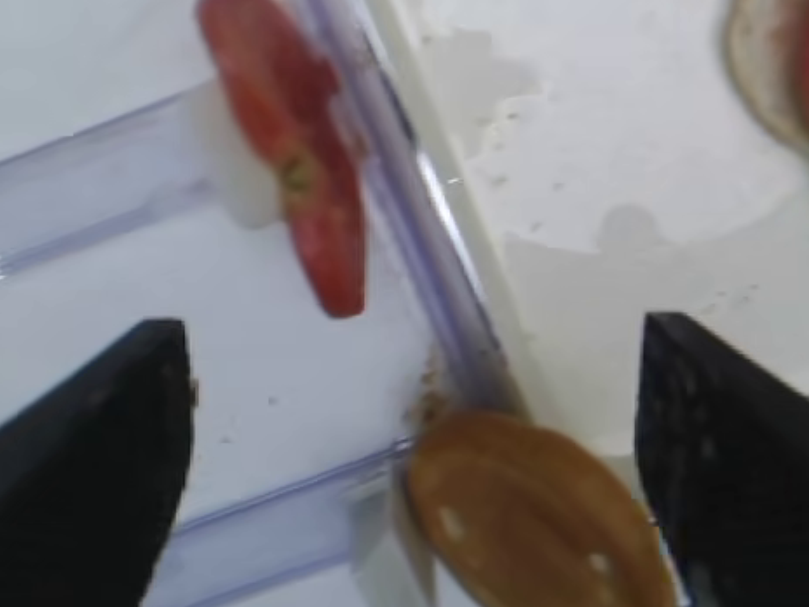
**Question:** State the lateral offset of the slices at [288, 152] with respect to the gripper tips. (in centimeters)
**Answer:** 3.0 cm left

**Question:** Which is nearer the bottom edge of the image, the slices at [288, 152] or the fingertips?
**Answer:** the fingertips

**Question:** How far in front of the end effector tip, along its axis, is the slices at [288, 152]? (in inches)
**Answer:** 3.8 in

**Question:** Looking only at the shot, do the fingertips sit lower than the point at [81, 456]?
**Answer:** no

